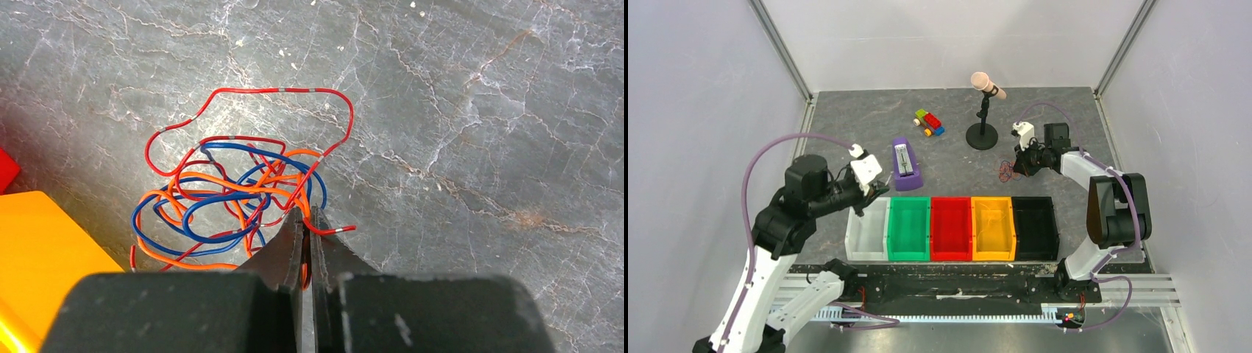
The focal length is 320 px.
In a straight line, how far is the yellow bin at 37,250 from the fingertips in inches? About 6.0 inches
